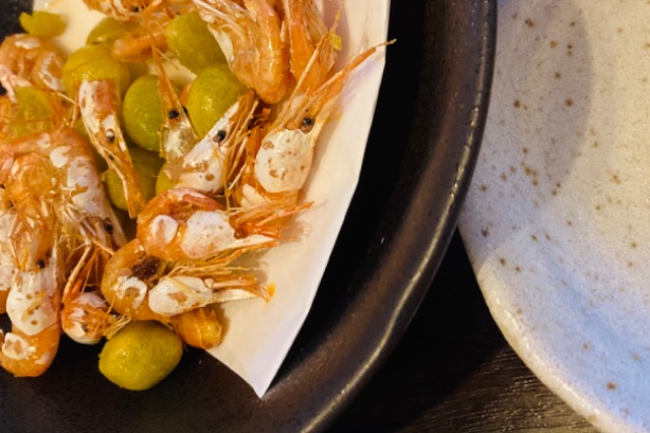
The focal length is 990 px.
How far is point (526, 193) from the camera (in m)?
0.22
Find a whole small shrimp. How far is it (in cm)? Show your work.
Pixel: (29, 299)
Opposite edges: (17, 374), (44, 203)
Apparent span = sqrt((44 - 17)^2 + (374 - 203)^2) = 173 px
True span: about 4.2 cm
Distance from the camera = focal length * true span / apparent span = 990 * 4.2 / 173 = 24.0 cm
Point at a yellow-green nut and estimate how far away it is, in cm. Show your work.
Pixel: (140, 355)
Opposite edges: (100, 370), (181, 339)
Apparent span = sqrt((181 - 100)^2 + (370 - 339)^2) = 87 px
True span: about 2.0 cm
Distance from the camera = focal length * true span / apparent span = 990 * 2.0 / 87 = 22.8 cm
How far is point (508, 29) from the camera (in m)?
0.23
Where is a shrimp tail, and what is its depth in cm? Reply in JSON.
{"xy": [18, 348], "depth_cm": 23.2}
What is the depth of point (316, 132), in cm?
21.7
